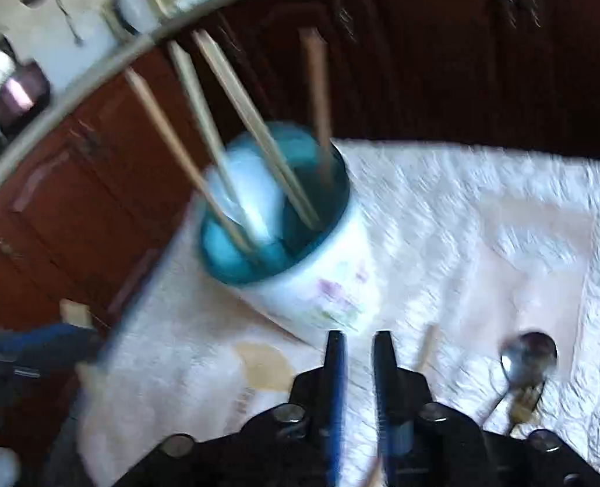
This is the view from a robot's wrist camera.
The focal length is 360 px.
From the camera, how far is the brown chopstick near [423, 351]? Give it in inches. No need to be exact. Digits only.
10
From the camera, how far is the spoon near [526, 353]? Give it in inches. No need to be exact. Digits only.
8
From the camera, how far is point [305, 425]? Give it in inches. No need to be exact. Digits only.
3
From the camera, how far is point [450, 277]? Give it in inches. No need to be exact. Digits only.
11
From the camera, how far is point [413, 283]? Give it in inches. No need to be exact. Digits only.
11
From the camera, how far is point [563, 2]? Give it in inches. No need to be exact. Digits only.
18
